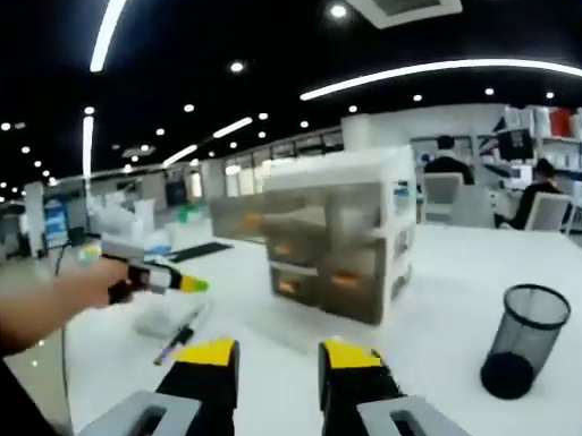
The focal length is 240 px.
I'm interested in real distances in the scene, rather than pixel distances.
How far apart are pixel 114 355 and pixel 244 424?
24.2cm

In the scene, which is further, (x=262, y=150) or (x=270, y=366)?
(x=262, y=150)

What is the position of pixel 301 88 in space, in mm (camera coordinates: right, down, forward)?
(204, -2389, 3984)

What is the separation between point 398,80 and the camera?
3728 mm

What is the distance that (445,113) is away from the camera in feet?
13.134

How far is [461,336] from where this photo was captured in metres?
0.240

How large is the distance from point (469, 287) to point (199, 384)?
0.494 m

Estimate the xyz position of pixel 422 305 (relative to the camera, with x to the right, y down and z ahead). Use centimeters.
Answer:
(22.5, 14.5, 34.5)

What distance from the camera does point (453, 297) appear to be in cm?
34.6

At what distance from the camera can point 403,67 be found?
106.79 inches

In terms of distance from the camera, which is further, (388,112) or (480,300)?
(388,112)

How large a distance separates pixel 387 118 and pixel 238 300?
18.407 ft

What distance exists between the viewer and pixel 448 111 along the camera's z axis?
3.938 m

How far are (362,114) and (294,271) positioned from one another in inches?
224.04

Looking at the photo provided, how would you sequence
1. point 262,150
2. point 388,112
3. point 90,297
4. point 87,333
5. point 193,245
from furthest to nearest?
1. point 262,150
2. point 388,112
3. point 193,245
4. point 87,333
5. point 90,297

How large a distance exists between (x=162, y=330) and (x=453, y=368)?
0.431 meters

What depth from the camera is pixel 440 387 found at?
16.9 centimetres

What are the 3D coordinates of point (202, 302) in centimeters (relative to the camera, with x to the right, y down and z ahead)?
(-17.6, 16.8, 43.5)

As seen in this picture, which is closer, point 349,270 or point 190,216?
point 349,270

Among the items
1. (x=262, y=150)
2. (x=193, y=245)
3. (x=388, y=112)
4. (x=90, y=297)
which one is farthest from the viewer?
(x=262, y=150)

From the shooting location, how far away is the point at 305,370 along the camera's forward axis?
0.792 ft

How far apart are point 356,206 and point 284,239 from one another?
0.482 feet

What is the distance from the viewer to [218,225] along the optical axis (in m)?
0.338
